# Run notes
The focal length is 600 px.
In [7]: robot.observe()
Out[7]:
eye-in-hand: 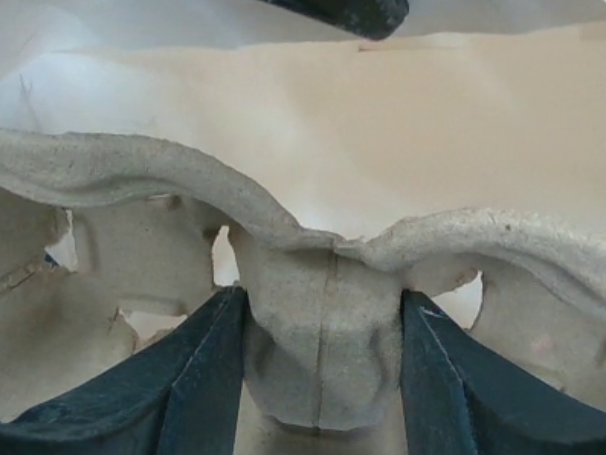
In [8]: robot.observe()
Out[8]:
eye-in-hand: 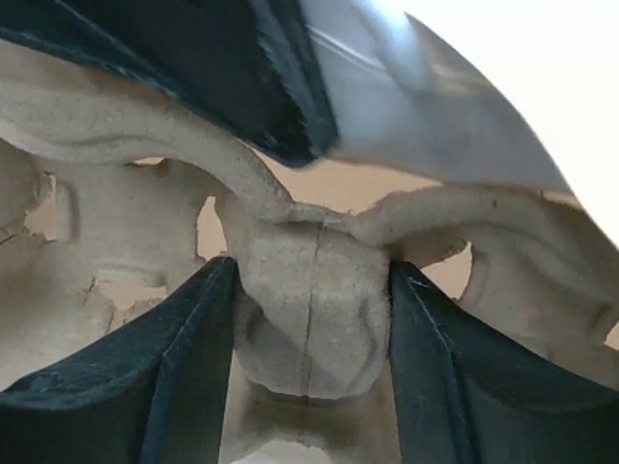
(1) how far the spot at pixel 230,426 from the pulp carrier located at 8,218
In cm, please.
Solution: 7.6 cm.
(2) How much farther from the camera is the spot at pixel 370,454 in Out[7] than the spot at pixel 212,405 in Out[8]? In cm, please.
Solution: 3.0 cm.
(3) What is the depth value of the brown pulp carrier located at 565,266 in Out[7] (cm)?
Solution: 10.8 cm.
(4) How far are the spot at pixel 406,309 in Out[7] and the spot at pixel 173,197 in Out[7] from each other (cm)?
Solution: 5.7 cm.
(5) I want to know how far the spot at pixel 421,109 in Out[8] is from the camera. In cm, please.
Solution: 8.5 cm.
